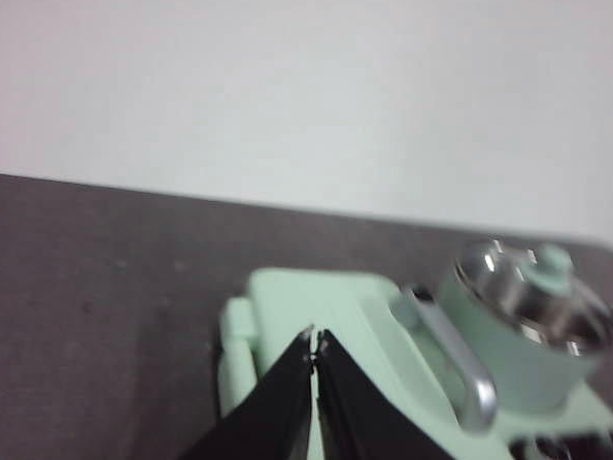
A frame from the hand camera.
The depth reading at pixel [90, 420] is 0.372 m.
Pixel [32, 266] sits 0.506 m from the camera.
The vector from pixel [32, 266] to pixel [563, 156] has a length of 0.897 m.
